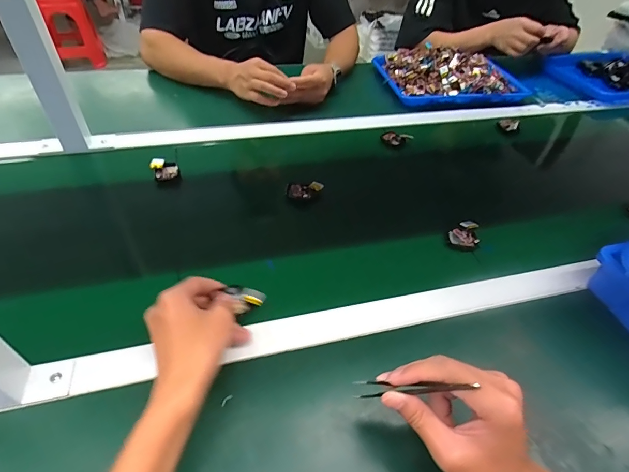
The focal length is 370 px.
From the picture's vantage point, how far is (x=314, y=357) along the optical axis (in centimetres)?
41.7

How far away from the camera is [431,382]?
0.958ft

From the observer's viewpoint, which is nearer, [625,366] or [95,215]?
[625,366]

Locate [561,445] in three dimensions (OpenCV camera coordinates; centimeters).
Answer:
(23.9, 20.3, 36.2)

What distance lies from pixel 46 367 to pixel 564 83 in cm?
125.7

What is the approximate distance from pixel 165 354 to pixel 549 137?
6.853 ft

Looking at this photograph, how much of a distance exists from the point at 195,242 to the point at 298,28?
64.1 centimetres

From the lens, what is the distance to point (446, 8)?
1.06 m

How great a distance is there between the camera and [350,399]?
404 millimetres

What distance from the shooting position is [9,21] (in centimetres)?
49.9

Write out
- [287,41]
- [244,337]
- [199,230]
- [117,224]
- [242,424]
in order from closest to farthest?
1. [242,424]
2. [244,337]
3. [117,224]
4. [199,230]
5. [287,41]

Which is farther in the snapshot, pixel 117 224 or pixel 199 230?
pixel 199 230

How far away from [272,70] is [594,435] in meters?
0.71

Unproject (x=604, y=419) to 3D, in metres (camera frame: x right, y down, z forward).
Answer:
(0.309, 0.195, 0.397)

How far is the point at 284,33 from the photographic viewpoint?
38.37 inches

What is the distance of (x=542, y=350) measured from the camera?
0.45 m

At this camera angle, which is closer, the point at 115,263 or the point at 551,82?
the point at 115,263

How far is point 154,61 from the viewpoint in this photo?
2.747 ft

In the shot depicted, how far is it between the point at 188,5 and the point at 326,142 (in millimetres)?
460

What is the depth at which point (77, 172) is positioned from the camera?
26.41 inches

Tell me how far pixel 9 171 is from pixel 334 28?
0.80m

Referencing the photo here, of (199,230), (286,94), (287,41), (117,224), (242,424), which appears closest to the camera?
(242,424)

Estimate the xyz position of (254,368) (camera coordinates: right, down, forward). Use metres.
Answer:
(-0.064, 0.141, 0.396)
